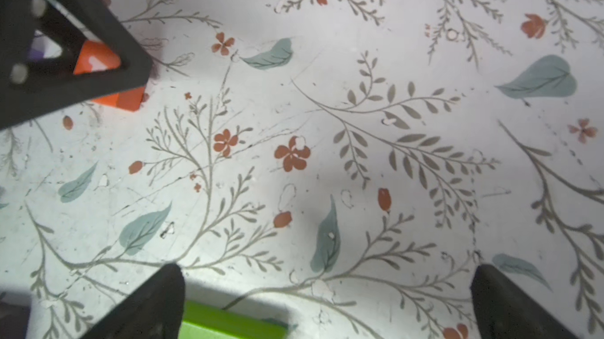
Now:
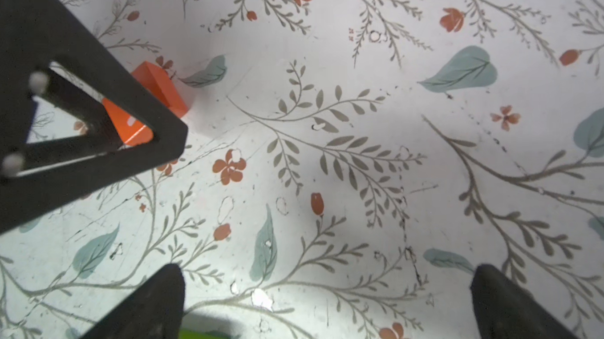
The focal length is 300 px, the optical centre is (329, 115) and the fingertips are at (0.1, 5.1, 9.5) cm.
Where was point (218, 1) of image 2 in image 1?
out of view
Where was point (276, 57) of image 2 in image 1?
[347, 45]
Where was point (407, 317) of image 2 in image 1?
[473, 319]
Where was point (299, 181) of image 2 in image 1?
[366, 175]
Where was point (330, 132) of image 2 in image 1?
[400, 128]
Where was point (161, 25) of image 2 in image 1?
[223, 0]
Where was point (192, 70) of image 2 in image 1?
[256, 50]
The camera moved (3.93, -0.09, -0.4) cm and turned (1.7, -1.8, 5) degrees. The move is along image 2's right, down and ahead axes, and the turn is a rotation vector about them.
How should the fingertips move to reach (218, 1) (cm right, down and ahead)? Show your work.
In image 1: out of view, so can't triangulate
Estimated depth ≈ 17.1 cm
Right of the camera ≈ -6.3 cm
Down from the camera ≈ -6.1 cm
From the fingertips = (right, down, depth) - fingertips = (-6.3, -6.1, 17.1) - (0.1, 5.1, 9.5) = (-6.4, -11.2, 7.6) cm
Would closing now pinch that exact spot? no
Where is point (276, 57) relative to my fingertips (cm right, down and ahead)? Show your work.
In image 1: (347, 45)
Lens distortion: small
Corrected for the turn = (347, 45) rotated by (-1.7, 1.8, -5) degrees = (351, 52)
Disparity in x = 351 - 276 = 75 px
Pixels from centre = 351 - 329 = 22 px
Depth = (focal length × move right - pixels from centre × move ahead) / disparity = (300 × 3.93 - 22 × (-0.4)) / 75 = (1179 - (-8.8)) / 75 = 1187.8 / 75 = 15.8 cm
Right of the camera ≈ -2.8 cm
Down from the camera ≈ -2.9 cm
From the fingertips = (right, down, depth) - fingertips = (-2.8, -2.9, 15.8) - (0.1, 5.1, 9.5) = (-2.9, -8.0, 6.3) cm
Would closing now pinch that exact spot? no
